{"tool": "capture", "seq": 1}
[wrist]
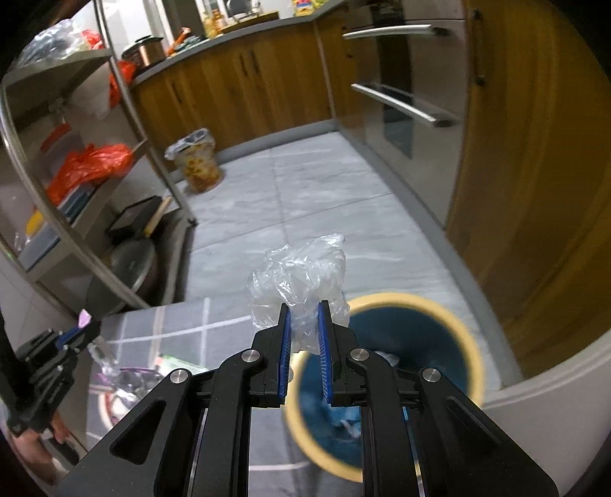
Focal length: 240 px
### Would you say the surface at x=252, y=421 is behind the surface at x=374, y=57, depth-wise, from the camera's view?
no

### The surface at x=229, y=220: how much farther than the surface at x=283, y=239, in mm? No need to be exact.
roughly 144 millimeters

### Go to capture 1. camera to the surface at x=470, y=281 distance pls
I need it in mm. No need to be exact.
roughly 488 millimeters

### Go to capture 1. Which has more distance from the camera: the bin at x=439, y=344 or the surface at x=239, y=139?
the surface at x=239, y=139

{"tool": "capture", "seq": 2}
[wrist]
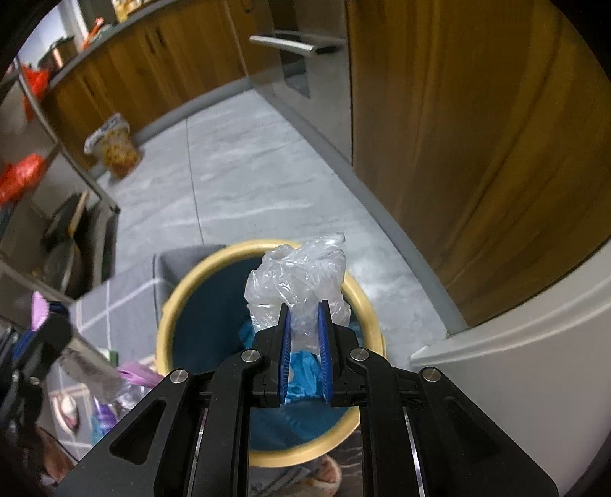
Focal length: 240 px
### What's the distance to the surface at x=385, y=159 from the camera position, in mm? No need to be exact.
roughly 390 millimeters

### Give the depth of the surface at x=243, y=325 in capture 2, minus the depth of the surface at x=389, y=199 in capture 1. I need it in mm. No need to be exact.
-453 millimeters

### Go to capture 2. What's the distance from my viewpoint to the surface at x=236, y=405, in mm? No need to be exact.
roughly 55 millimeters

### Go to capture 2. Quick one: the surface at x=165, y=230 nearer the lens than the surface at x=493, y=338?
no

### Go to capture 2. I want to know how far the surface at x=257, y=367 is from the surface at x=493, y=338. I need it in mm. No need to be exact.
roughly 214 millimeters

